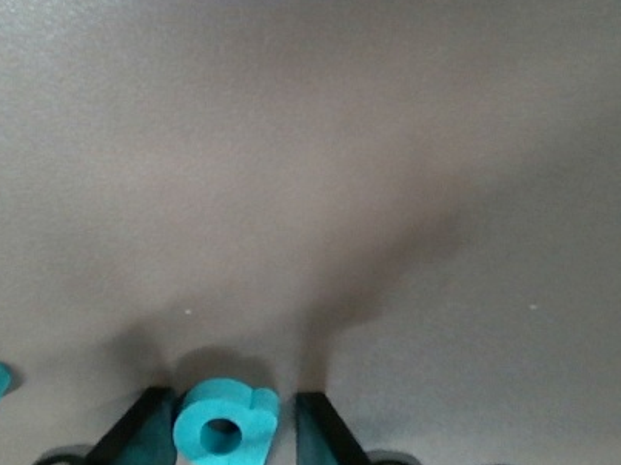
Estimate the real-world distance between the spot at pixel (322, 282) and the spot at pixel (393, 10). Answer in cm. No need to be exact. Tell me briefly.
Approximately 6 cm.
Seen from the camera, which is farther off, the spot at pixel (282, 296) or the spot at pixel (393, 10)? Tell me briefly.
The spot at pixel (282, 296) is further.
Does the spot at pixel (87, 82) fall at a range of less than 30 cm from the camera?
yes
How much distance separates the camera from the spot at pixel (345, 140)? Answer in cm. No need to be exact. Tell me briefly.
Roughly 13 cm.
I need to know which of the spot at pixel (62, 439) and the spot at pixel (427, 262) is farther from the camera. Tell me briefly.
Probably the spot at pixel (62, 439).
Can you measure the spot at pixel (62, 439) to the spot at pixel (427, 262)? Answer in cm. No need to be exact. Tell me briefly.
Around 11 cm, point to point.
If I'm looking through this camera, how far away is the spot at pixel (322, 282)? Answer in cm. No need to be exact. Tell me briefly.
14 cm, roughly.
